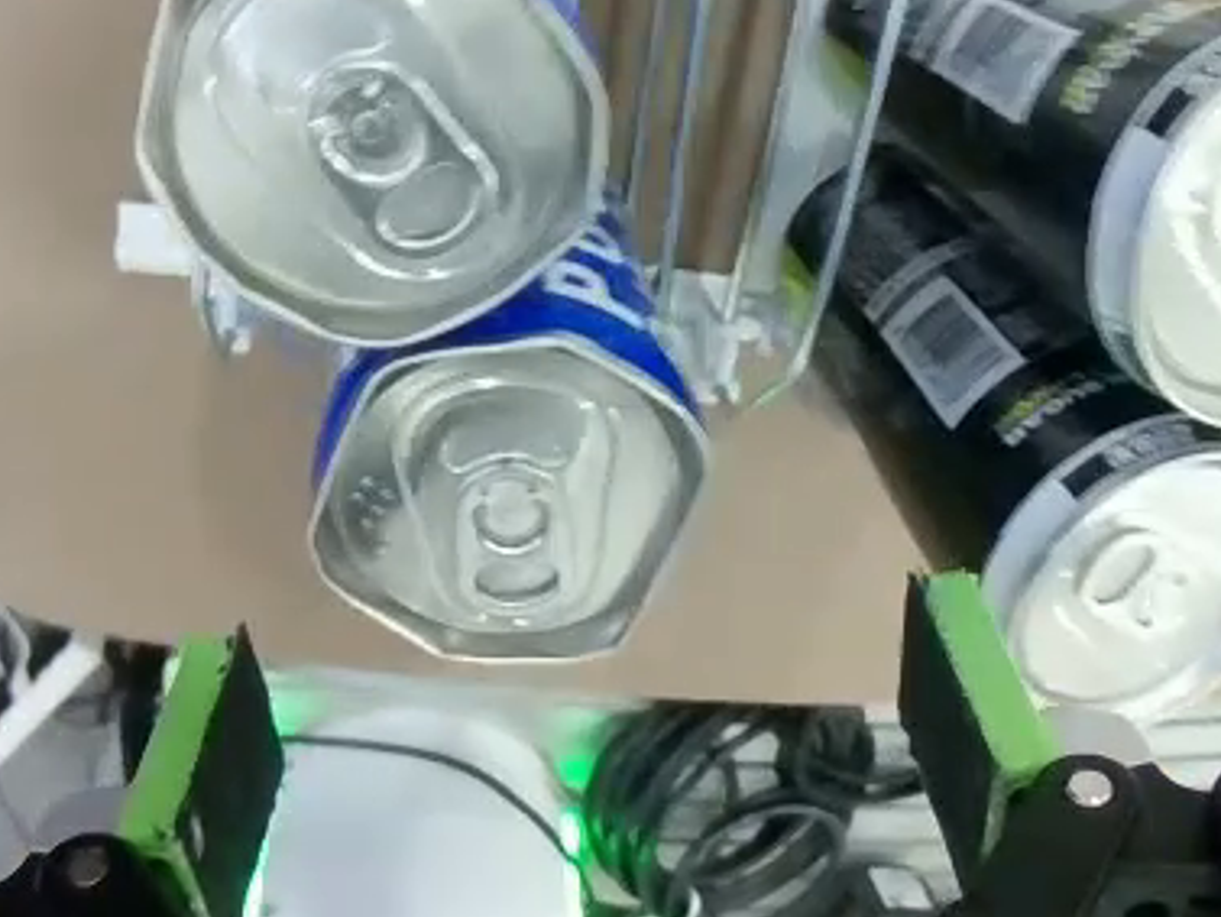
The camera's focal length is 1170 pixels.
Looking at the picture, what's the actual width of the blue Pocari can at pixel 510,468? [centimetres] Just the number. 5.3
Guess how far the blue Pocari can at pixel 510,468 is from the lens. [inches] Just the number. 5.7
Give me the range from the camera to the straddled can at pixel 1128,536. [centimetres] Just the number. 15.3
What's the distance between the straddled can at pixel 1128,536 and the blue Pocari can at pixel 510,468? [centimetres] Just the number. 9.0
